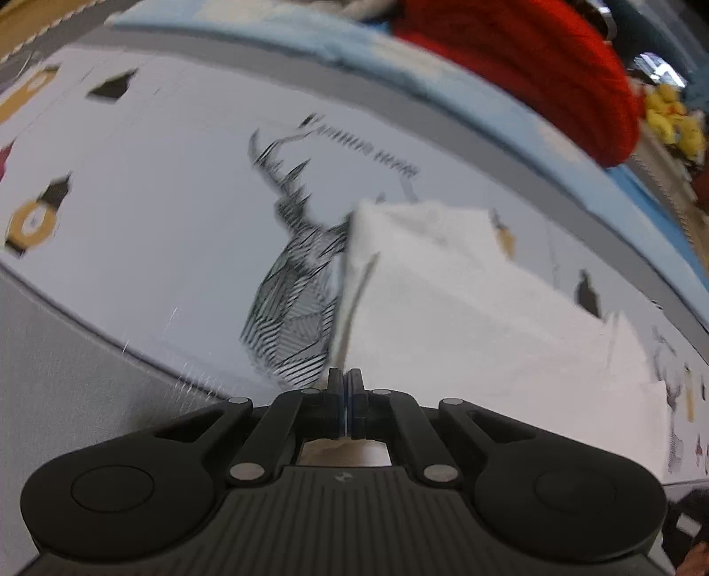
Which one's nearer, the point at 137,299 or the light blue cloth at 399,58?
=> The point at 137,299
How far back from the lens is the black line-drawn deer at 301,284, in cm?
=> About 22.1 cm
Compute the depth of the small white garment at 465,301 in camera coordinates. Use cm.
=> About 25.7 cm
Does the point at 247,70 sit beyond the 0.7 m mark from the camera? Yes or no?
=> No
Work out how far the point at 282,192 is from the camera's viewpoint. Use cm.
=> About 24.8 cm
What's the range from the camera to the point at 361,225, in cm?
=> About 24.4 cm
